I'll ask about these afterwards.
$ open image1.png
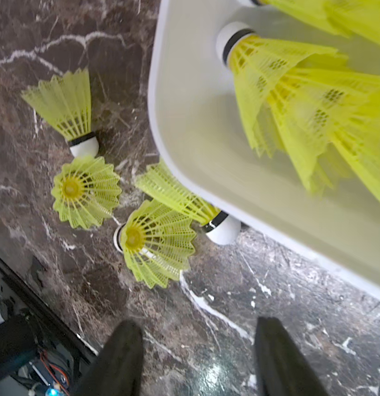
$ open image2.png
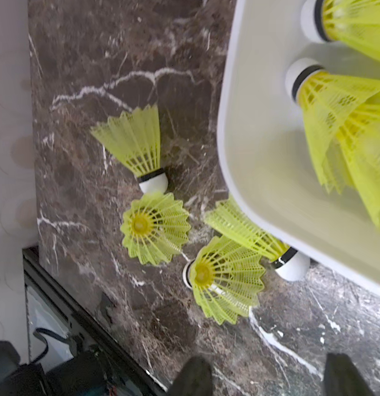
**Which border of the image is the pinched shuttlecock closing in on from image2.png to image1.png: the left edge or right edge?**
Left edge.

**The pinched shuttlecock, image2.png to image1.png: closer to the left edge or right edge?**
Left edge.

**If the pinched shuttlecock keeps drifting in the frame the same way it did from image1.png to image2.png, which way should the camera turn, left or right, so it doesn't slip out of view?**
Right.

